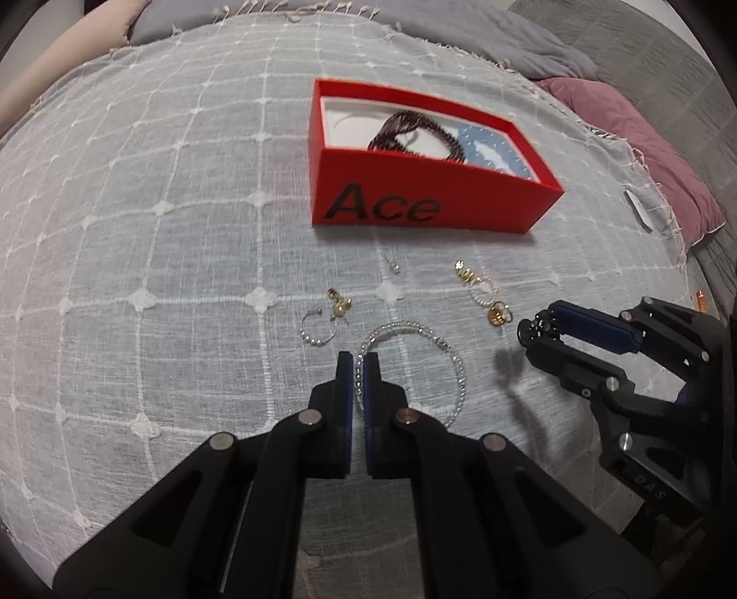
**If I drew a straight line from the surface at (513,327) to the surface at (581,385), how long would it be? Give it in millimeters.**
78

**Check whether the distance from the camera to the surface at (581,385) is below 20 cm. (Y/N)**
Y

